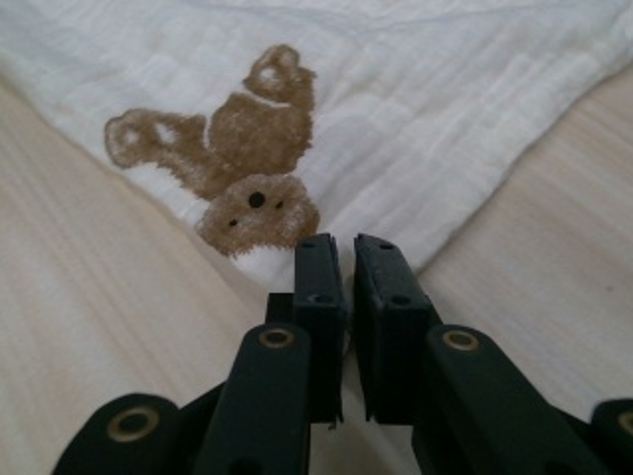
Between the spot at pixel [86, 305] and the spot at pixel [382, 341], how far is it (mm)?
About 89 millimetres, straight-line.

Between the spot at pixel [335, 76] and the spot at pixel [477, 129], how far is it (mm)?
About 50 millimetres, straight-line.

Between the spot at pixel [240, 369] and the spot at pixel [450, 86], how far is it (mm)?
About 119 millimetres, straight-line.

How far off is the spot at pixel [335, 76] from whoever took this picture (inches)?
Maybe 5.7 inches.

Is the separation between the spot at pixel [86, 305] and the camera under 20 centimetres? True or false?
true

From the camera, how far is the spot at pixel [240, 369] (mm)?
It's about 61 millimetres away.

